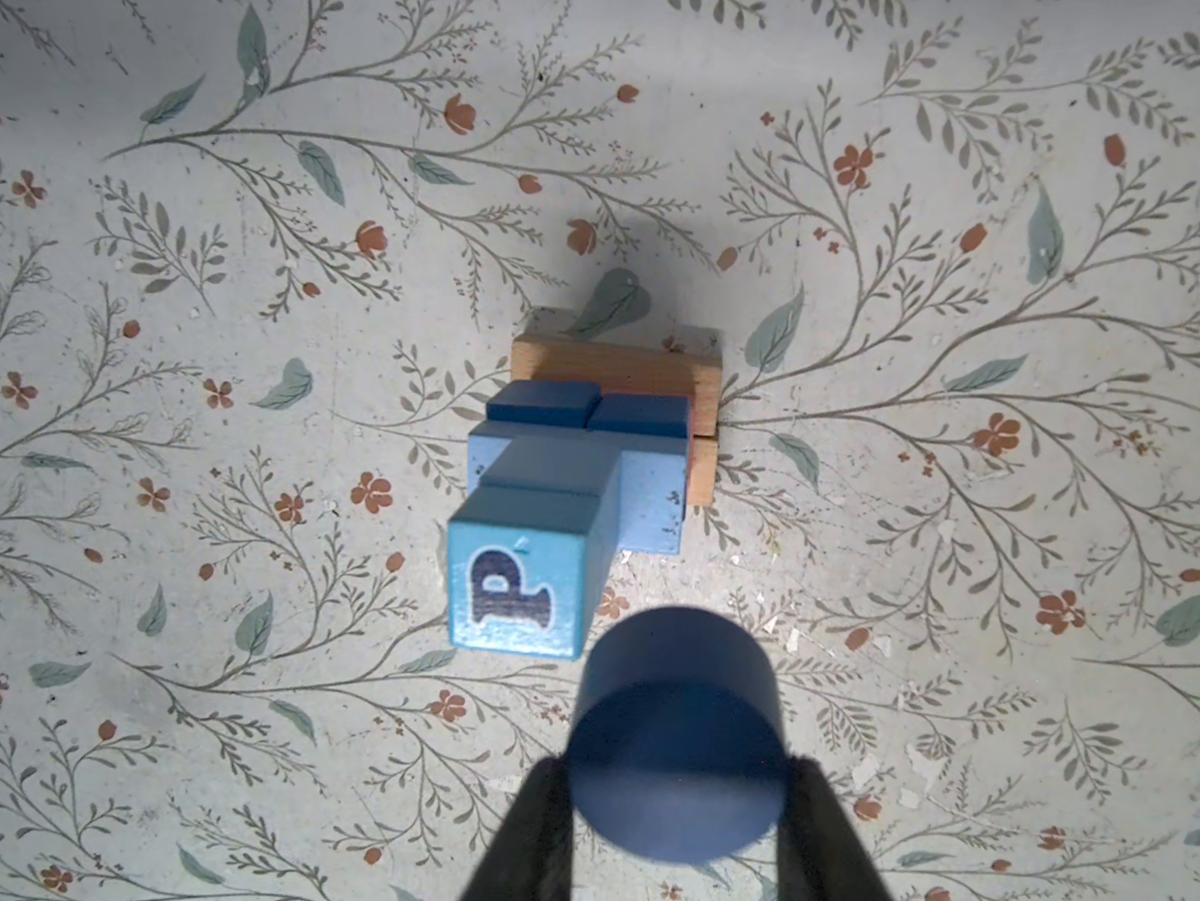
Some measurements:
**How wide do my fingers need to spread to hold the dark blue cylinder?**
Somewhere near 1.1 inches.

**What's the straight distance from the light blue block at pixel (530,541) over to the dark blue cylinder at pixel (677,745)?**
2.4 inches or so.

